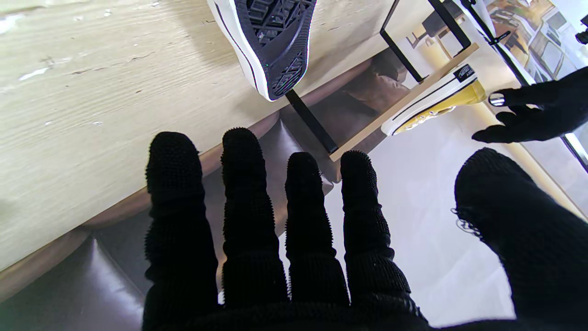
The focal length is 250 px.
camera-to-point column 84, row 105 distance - 191 mm.
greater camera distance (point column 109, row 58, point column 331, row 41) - Point column 331, row 41.
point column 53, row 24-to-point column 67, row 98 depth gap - 45 mm.
